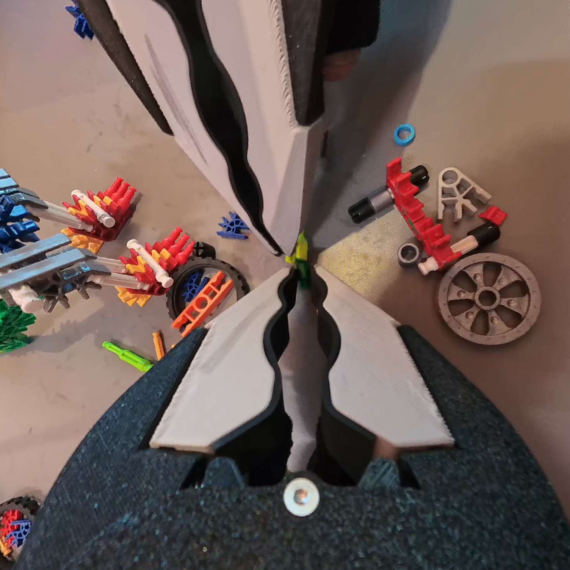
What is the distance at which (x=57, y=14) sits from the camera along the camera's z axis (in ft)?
0.795

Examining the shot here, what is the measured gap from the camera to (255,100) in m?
0.097

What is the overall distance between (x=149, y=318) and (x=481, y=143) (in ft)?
0.630

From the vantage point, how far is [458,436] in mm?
60

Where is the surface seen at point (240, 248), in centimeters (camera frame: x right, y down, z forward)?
(-2.3, -1.9, 16.9)

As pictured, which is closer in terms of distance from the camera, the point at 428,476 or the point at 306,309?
the point at 428,476

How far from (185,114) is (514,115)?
13.9cm

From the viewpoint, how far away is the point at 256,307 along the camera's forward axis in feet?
0.345

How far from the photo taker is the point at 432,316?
5.19 inches

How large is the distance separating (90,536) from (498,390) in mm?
140

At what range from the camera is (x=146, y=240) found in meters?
0.190

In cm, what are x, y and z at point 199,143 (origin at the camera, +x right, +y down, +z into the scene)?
(-3.1, -5.3, 12.1)

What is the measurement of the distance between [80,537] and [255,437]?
0.106 ft

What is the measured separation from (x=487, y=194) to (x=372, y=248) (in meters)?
0.052

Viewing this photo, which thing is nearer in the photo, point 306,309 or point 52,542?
point 52,542

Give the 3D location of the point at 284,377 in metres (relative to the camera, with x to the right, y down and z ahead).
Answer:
(0.001, 0.047, 0.151)

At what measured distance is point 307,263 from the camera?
5.85 inches

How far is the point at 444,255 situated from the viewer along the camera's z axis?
120 millimetres

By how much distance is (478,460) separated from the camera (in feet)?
0.181

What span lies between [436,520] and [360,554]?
0.044ft
